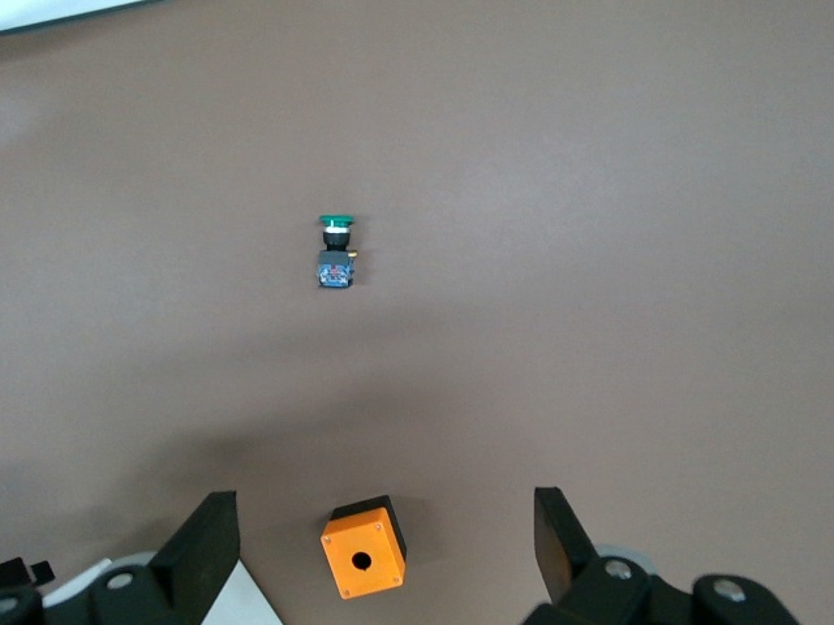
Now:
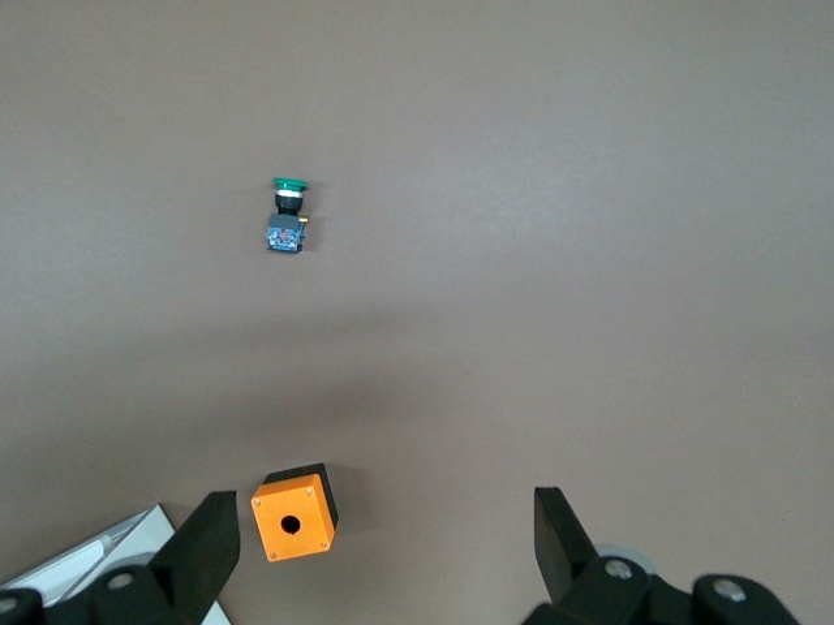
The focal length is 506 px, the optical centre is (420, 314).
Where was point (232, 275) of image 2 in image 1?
[286, 314]
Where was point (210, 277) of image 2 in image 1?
[264, 318]
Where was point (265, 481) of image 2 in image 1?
[332, 516]
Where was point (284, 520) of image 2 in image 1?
[355, 556]
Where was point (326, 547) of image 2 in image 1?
[399, 582]
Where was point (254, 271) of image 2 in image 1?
[307, 308]
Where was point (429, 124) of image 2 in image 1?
[471, 147]
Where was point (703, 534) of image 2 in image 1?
[795, 551]
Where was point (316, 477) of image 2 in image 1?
[382, 510]
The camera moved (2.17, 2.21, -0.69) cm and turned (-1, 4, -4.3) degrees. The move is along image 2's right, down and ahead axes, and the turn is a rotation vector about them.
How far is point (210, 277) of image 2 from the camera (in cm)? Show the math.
Match in image 1: (264, 318)
Lens distortion: small
Corrected for the turn = (264, 318) rotated by (1, -4, 4.3) degrees = (225, 296)
Shift in y = 296 - 277 = 19 px
Pixels from centre = 296 - 314 = -18 px
Depth = (focal length · move down - pixels from centre · move ahead) / shift = (506 · 2.21 - (-18) · (-0.69)) / 19 = (1118.26 - 12.42) / 19 = 1105.84 / 19 = 58.2 cm
